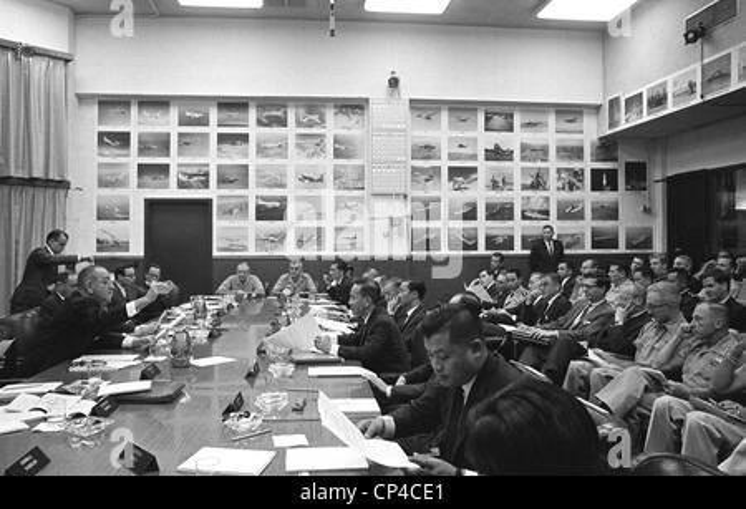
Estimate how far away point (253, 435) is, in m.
1.874
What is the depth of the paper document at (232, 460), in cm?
161.2
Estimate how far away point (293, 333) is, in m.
3.002
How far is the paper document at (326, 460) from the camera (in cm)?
163.3
